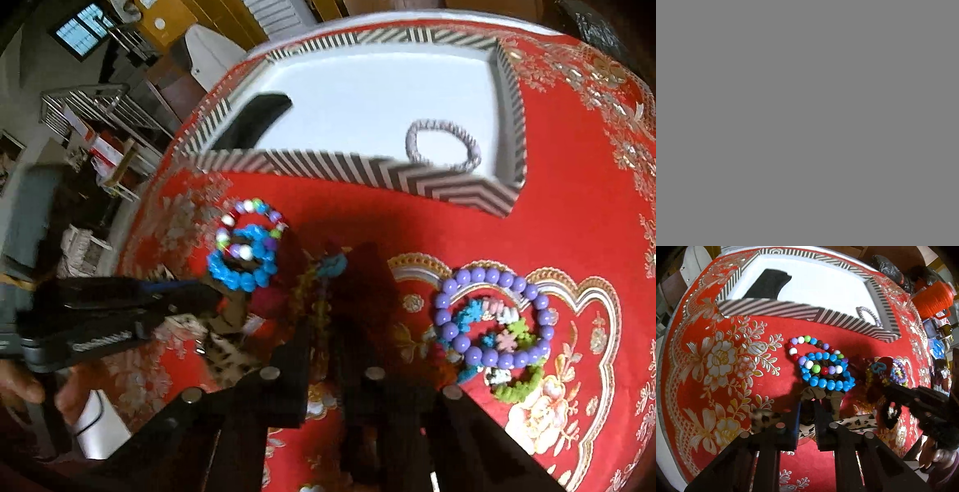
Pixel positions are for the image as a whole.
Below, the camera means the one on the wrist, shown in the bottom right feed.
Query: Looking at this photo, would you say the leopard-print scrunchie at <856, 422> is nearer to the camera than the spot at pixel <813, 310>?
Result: Yes.
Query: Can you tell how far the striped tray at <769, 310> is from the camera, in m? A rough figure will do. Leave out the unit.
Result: 0.14
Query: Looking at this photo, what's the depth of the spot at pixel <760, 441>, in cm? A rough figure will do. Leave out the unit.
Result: 6
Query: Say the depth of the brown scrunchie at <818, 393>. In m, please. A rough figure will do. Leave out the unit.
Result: 0.12
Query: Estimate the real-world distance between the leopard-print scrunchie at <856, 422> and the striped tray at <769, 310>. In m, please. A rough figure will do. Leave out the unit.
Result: 0.18
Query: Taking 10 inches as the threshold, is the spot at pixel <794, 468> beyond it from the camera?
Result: No.
